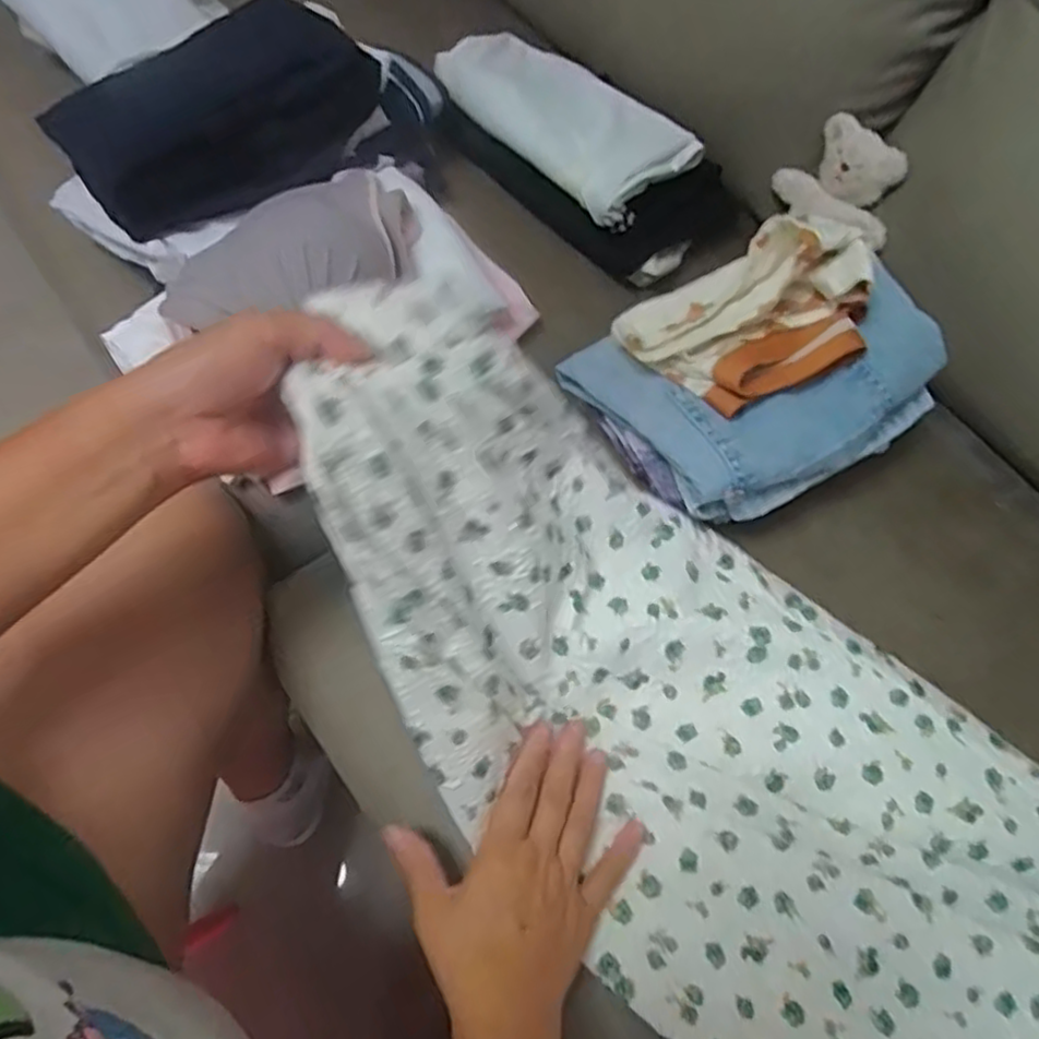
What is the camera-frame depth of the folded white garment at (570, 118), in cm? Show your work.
Edges: (466, 36), (647, 188)
Physical size parallel to the image plane: about 21.8 cm
Size in the image = sqrt((647 - 466)^2 + (188 - 36)^2) = 236 px
Focal length: about 750 px
Distance = focal length * physical size / size in the image = 750 * 21.8 / 236 = 69.3 cm
